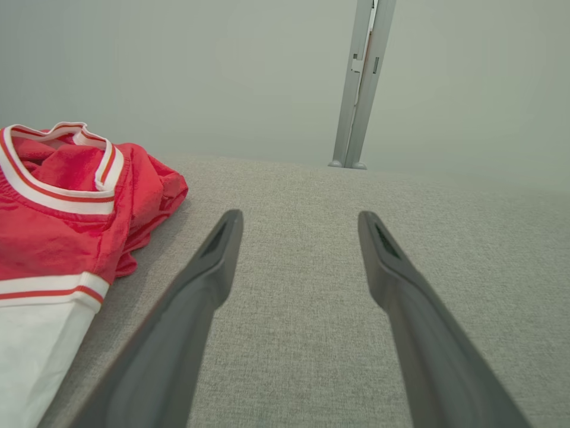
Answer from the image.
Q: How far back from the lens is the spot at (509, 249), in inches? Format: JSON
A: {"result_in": 11.5}
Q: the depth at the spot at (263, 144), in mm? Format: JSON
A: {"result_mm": 752}
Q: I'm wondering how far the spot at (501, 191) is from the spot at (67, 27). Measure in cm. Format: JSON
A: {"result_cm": 89.4}
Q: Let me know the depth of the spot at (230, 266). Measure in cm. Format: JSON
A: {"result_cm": 8.7}
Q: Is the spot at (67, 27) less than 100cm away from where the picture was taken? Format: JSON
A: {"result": true}
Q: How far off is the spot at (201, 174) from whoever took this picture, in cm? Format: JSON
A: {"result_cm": 39.0}
